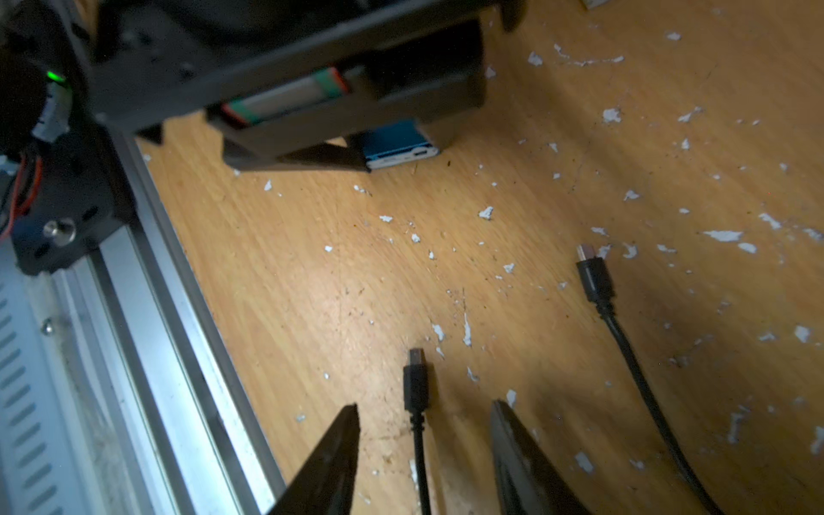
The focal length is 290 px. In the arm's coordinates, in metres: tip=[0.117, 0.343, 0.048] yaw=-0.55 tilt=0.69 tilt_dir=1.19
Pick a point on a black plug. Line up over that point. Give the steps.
Black plug: pixel (414, 383)
Going straight down, the gripper lands at: (430, 392)
Offset right in the image ≈ -0.007 m
Offset up in the image ≈ 0.004 m
Image right, in the arm's axes = (cos(yaw), sin(yaw)) = (cos(-0.55), sin(-0.55)) = (0.853, -0.523)
Image up, in the arm's axes = (-sin(yaw), cos(yaw)) = (0.523, 0.853)
Move = offset right · image right + offset up · image up = -0.007 · (0.853, -0.523) + 0.004 · (0.523, 0.853) = (-0.004, 0.007) m
New position = tip + move = (0.117, 0.343) + (-0.004, 0.007) = (0.113, 0.350) m
Distance to move = √((-0.004)² + 0.007²) = 0.008 m
Lined up before moving (within 0.02 m)? 0.008 < 0.02, so yes
